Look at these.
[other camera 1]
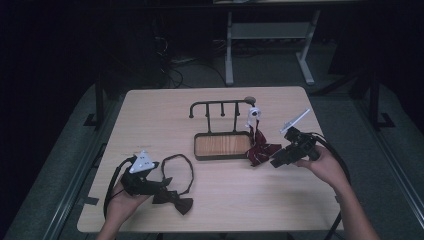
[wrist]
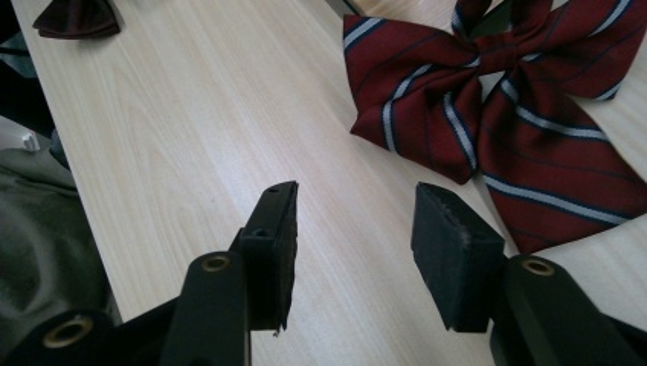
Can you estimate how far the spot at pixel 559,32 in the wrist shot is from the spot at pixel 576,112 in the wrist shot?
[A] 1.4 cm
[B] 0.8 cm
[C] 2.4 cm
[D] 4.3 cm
[D]

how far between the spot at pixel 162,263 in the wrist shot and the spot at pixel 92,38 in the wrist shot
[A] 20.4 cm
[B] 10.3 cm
[A]

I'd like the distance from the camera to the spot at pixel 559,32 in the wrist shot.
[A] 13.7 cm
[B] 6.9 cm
[A]

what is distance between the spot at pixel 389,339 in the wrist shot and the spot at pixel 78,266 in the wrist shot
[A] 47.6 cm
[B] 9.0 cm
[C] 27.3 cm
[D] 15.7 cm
[C]

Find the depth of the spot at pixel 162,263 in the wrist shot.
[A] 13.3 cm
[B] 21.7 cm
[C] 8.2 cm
[B]

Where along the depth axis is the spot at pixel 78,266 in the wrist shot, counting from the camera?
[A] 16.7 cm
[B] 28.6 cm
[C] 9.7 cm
[B]

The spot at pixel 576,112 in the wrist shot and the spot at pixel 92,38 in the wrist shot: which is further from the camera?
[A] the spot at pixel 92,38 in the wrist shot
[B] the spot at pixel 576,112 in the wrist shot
[A]

